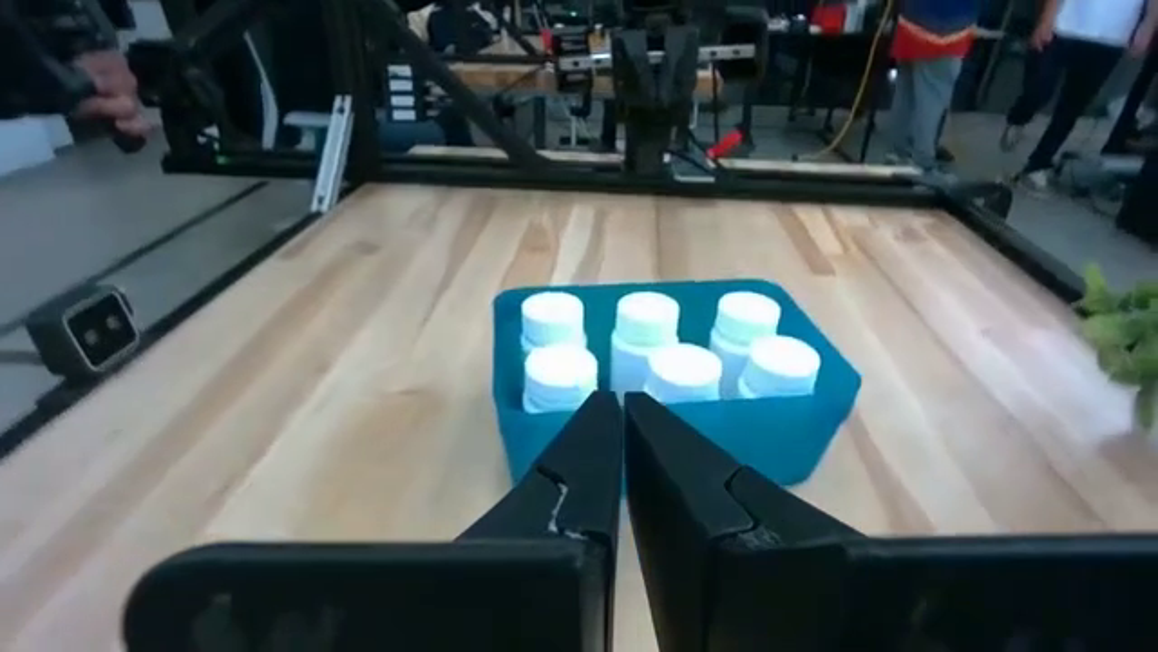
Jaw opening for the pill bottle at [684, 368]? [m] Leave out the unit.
0.035
